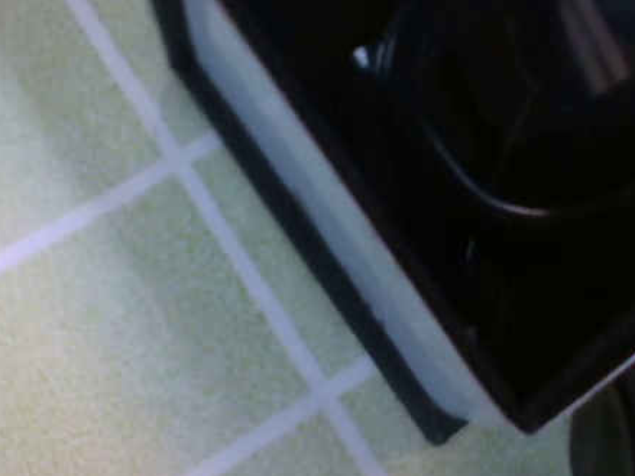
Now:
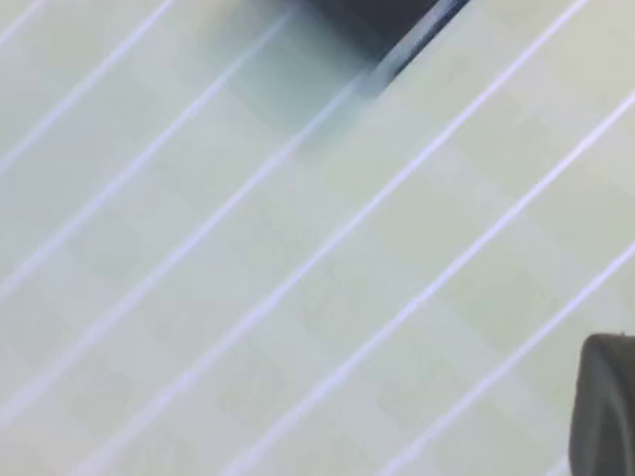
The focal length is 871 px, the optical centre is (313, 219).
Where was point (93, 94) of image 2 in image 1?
out of view
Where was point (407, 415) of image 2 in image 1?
out of view
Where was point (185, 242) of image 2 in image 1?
out of view
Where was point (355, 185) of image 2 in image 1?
out of view
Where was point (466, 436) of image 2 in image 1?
out of view
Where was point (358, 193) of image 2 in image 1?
out of view
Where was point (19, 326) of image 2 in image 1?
out of view
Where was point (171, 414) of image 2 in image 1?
out of view
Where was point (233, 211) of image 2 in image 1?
out of view
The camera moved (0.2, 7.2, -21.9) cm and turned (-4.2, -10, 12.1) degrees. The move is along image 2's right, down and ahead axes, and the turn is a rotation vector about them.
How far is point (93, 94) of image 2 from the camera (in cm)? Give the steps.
Match in image 1: out of view, so can't triangulate
Estimated depth: about 36.3 cm
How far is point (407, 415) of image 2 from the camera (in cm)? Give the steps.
Match in image 1: out of view, so can't triangulate
Estimated depth: about 33.0 cm
